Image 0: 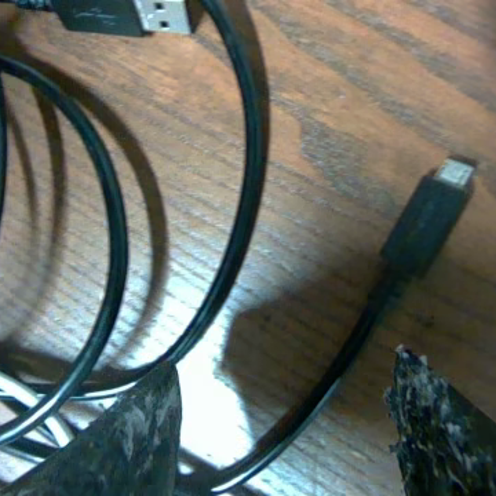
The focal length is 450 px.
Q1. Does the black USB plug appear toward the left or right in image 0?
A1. right

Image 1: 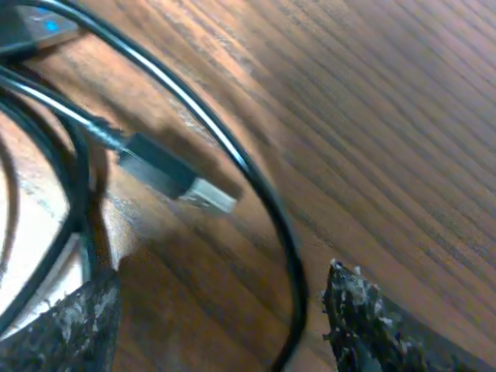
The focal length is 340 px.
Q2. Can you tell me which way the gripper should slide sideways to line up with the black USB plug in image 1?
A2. left

